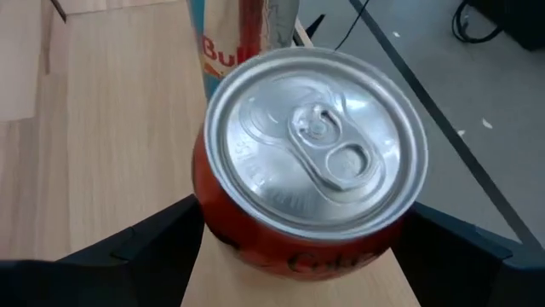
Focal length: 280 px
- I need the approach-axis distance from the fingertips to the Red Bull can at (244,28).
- 3.6 cm
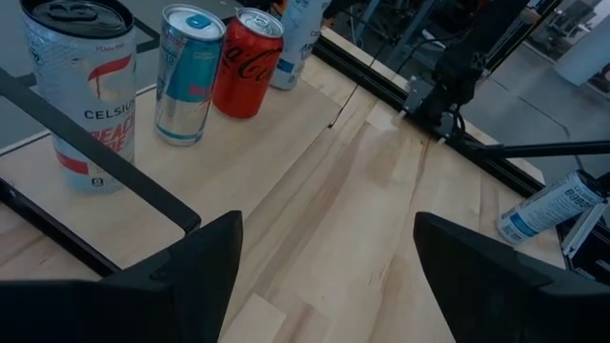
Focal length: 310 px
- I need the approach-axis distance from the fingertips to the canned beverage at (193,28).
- 18.8 cm
